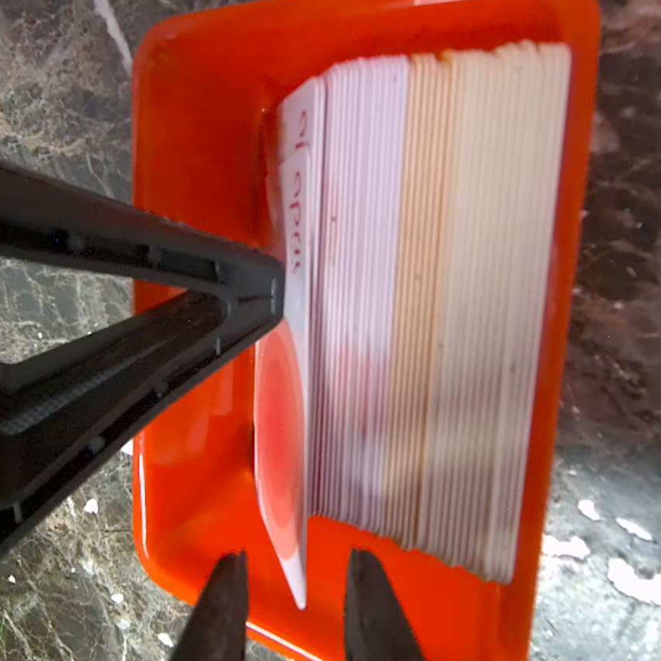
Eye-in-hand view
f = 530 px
In terms of distance to the camera, which is greater: the tray at (196, 120) or the cards at (440, 297)?
the tray
How wide is the cards at (440, 297), so I know how far to open the claw? I need it in mm.
51 mm
What is the true length of the cards at (440, 297), not its size in pixels? I need it in mm.
84 mm
The tray at (196, 120) and the cards at (440, 297): distance? I need it in mm.
75 mm
